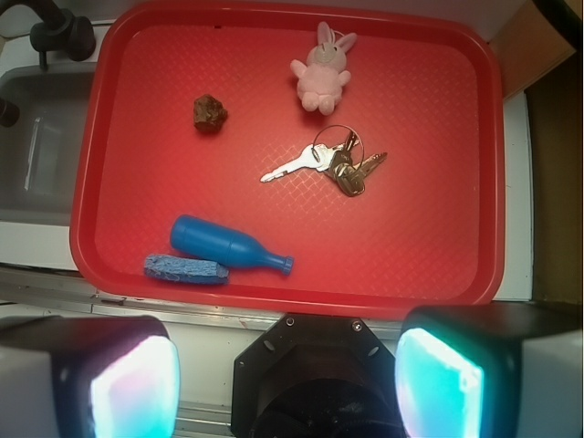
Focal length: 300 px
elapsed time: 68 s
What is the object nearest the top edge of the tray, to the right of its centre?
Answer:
A pink plush bunny
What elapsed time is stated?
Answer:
The stated elapsed time is 68 seconds.
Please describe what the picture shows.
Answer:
The picture shows a robot gripper facing a red tray that holds several small items, including a plush toy, a bunch of keys, a brown lump and two blue objects.
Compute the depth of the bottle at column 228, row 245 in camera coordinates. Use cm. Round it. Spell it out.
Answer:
Twenty-seven centimetres
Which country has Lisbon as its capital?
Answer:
Portugal
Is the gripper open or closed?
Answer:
Open
